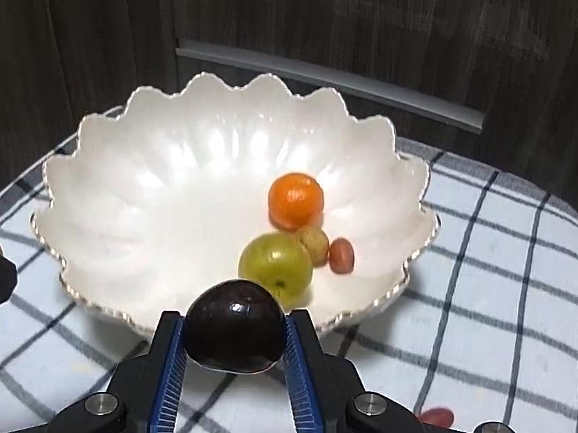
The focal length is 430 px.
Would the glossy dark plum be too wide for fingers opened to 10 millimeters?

yes

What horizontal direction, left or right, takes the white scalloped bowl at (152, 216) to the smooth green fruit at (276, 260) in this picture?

right

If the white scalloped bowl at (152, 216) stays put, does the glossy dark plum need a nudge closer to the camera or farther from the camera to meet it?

farther

